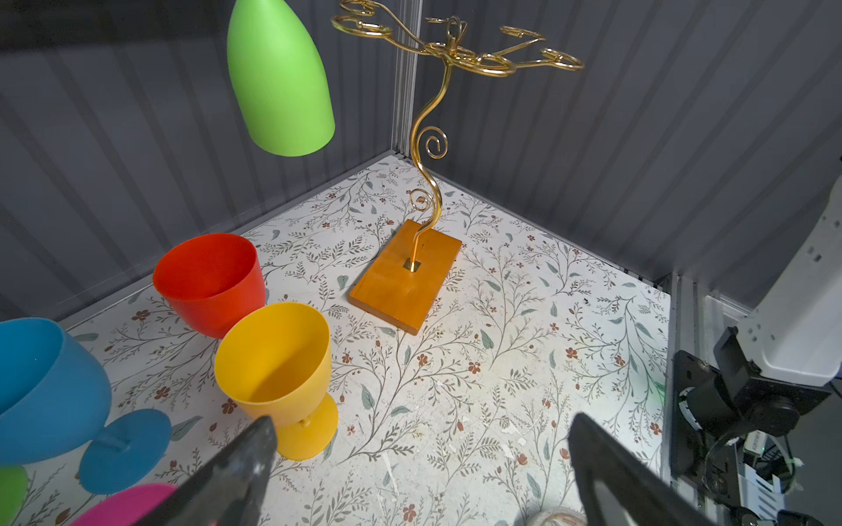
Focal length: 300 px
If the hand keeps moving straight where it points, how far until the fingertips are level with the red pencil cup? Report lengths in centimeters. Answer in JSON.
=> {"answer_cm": 22.2}
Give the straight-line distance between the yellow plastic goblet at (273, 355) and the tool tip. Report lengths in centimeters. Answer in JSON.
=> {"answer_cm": 24.0}
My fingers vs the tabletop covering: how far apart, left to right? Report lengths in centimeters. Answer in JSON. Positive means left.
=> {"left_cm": -19.2}
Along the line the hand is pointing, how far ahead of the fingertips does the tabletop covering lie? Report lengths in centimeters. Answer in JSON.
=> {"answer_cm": 30.3}
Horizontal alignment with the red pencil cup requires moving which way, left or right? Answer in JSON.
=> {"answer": "left"}
